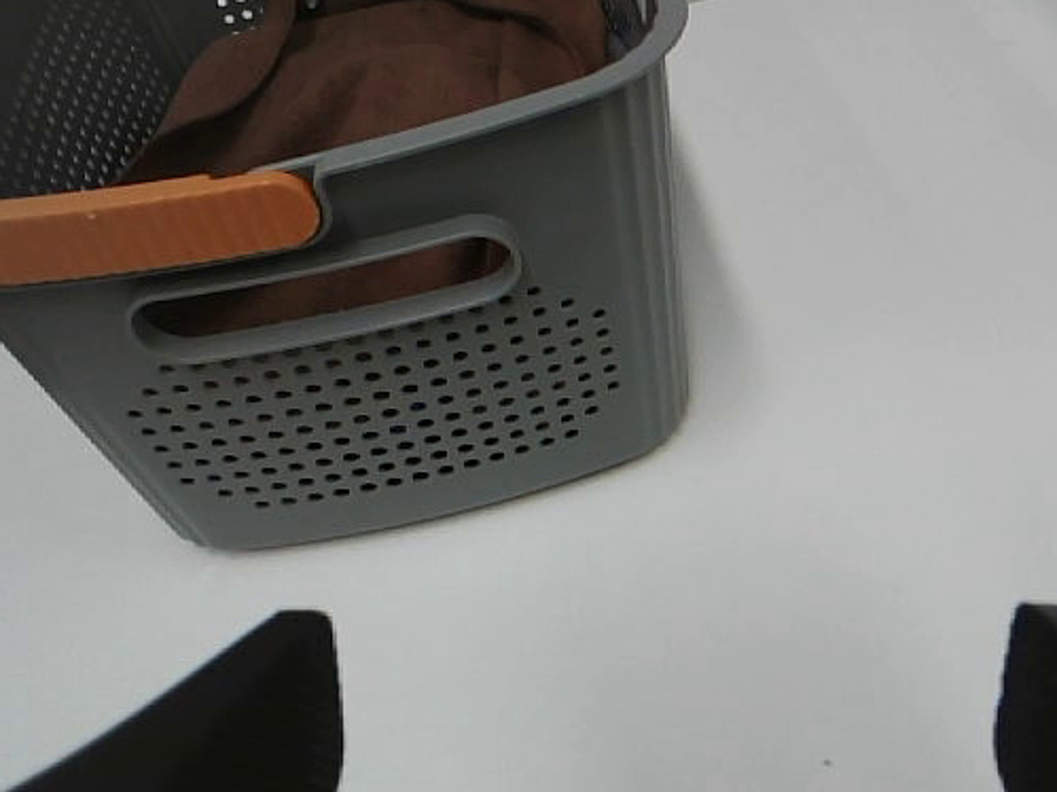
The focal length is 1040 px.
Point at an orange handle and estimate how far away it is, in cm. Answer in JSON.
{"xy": [153, 225], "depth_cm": 28.6}
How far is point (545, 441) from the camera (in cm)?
41.4
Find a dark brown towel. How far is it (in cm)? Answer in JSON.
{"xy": [397, 73], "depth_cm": 44.6}
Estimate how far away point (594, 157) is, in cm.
31.8
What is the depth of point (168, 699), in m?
0.09
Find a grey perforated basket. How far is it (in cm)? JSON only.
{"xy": [418, 401], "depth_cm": 37.5}
